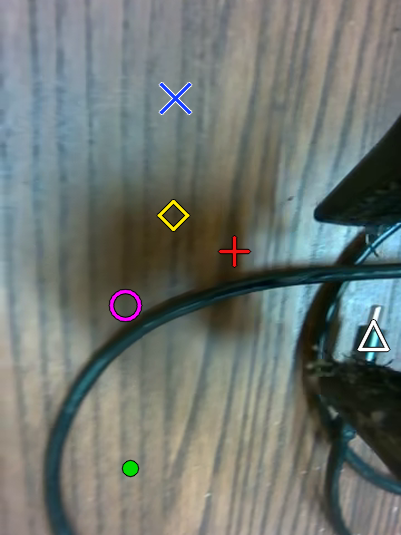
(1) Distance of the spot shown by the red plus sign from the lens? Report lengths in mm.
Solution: 113 mm
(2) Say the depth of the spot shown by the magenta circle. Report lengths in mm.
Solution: 107 mm
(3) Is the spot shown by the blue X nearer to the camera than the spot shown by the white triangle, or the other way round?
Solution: The spot shown by the blue X
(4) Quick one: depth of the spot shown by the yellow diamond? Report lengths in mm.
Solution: 108 mm
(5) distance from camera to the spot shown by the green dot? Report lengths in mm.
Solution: 111 mm
